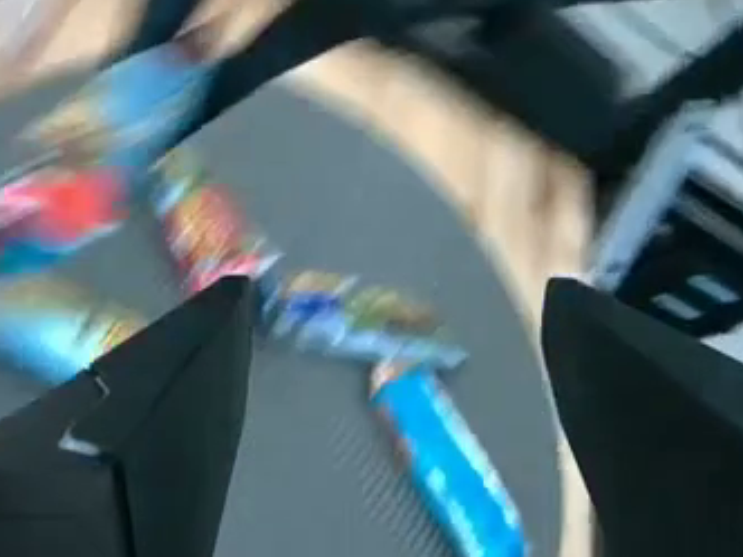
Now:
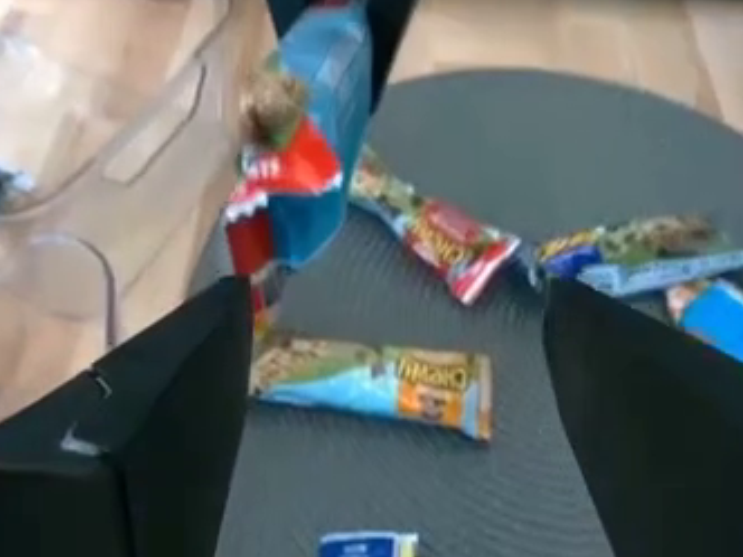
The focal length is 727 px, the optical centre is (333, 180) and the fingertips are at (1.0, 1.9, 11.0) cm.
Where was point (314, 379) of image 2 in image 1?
[17, 315]
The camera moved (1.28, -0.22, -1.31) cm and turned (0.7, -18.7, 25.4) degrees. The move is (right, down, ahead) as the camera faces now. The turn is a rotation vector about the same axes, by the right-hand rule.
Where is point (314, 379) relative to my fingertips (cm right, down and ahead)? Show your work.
Same point in image 1: (17, 315)
Lens distortion: small, but there's too little parallax to triangulate reliably
Depth by eye ~ 32.5 cm
Right of the camera = (x - centre x) * depth / focal length = (314 - 333) * 32.5 / 727 = -0.8 cm
Down from the camera = (y - centre y) * depth / focal length = (379 - 180) * 32.5 / 727 = 8.9 cm
From the fingertips = (right, down, depth) - fingertips = (-0.8, 8.9, 32.5) - (1.0, 1.9, 11.0) = (-1.8, 7.0, 21.5) cm
Would closing now pinch that exact spot? no
